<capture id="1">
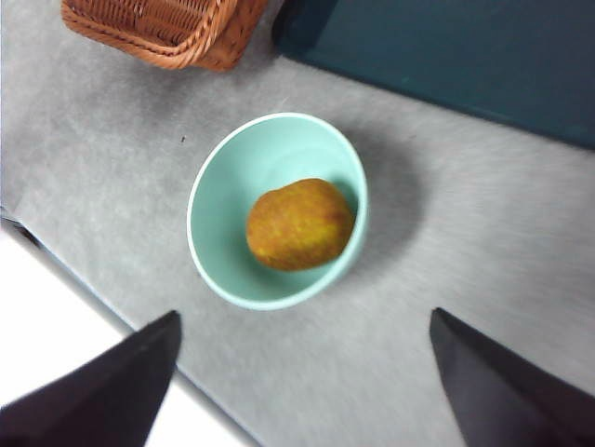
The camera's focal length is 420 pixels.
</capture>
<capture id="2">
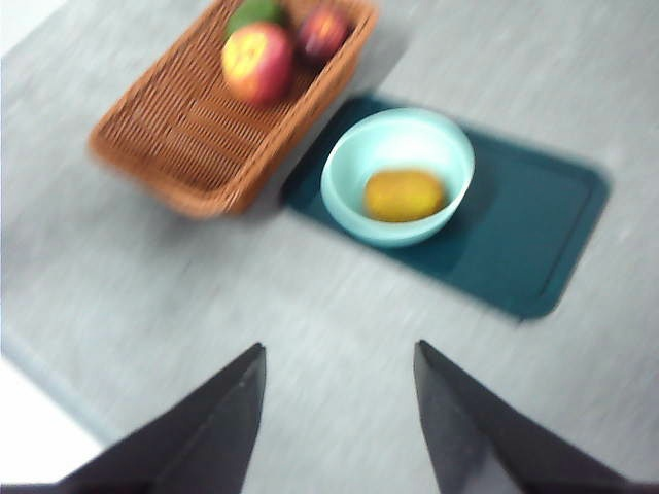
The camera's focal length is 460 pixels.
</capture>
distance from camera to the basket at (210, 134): 0.512 metres
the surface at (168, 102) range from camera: 0.514 metres
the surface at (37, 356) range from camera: 0.437 metres
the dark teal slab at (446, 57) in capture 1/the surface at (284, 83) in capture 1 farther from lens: the surface at (284, 83) in capture 1
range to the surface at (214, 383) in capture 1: 0.300 metres
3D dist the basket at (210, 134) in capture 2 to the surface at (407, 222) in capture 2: 0.256 metres
